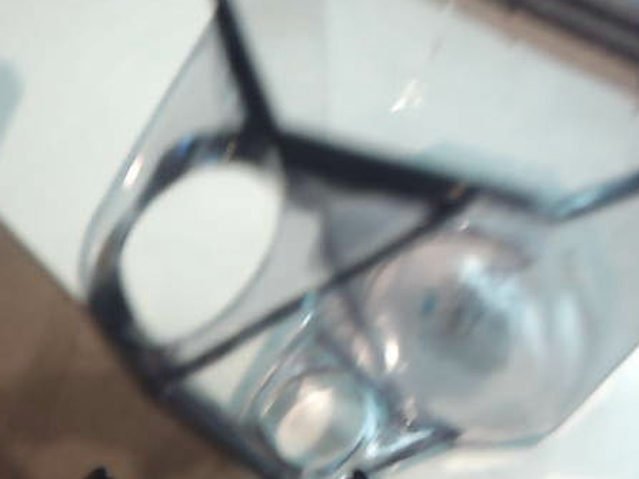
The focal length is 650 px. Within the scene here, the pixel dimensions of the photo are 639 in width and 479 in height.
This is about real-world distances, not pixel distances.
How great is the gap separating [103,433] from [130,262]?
0.05 m

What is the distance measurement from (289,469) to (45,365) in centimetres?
7.5

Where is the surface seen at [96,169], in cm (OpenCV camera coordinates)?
(-7.3, -2.3, 21.0)

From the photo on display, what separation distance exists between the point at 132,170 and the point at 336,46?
82 mm

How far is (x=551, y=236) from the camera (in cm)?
17.3

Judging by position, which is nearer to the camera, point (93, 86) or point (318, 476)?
point (318, 476)

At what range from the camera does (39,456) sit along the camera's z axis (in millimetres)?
161

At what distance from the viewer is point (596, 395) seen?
150 millimetres

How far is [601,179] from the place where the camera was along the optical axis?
0.18 meters

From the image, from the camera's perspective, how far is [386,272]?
0.17 metres

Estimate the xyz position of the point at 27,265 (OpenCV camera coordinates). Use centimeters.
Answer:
(-8.9, 0.8, 19.5)

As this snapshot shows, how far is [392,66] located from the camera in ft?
0.71

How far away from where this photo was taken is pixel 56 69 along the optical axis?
0.790 feet

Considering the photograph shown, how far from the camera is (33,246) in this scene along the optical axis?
19.6 centimetres

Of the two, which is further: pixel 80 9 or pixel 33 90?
pixel 80 9

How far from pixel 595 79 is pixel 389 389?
11.7 cm

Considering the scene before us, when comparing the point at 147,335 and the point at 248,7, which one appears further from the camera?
the point at 248,7

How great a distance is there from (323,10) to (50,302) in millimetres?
139

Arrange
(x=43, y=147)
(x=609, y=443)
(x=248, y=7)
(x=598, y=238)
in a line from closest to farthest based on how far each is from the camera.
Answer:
(x=609, y=443), (x=598, y=238), (x=43, y=147), (x=248, y=7)

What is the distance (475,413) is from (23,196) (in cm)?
15.3

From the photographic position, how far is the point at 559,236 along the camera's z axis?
173mm

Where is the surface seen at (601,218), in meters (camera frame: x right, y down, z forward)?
(0.074, -0.006, 0.174)

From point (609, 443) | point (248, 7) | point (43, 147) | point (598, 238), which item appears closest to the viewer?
point (609, 443)
